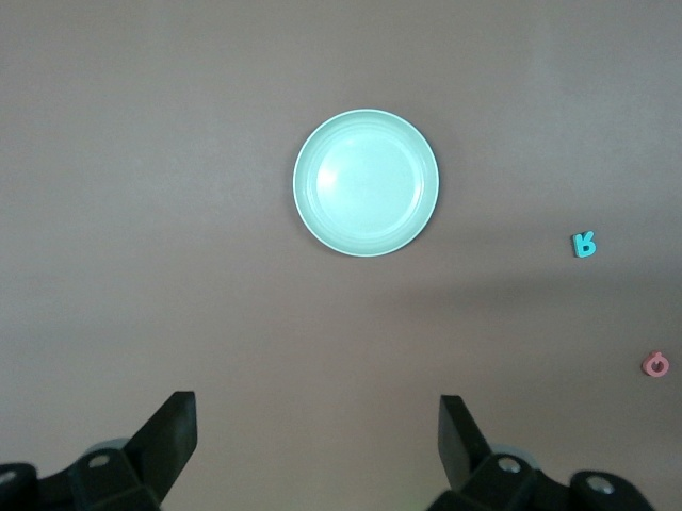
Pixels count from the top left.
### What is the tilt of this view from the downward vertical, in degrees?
8

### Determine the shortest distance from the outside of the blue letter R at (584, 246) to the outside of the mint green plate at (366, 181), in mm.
210

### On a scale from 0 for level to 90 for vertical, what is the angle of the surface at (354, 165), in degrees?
0

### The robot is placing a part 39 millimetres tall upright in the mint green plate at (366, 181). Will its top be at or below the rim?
no

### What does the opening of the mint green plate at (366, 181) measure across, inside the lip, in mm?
188

